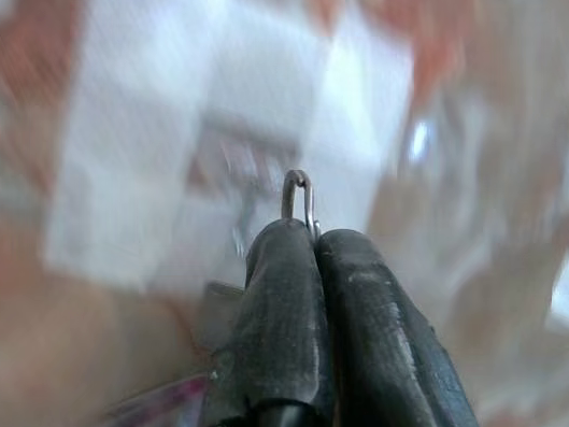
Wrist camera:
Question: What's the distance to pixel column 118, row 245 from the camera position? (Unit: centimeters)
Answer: It's 12.5 cm away.

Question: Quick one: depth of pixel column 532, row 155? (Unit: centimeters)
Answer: 17.3 cm from the camera.

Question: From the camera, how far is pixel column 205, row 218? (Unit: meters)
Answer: Its depth is about 0.133 m.

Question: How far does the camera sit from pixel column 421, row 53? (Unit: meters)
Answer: The camera is 0.148 m from pixel column 421, row 53.

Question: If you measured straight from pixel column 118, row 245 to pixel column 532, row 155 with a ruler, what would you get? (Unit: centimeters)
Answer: Around 15.7 cm.

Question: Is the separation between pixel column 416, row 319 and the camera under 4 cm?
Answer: No

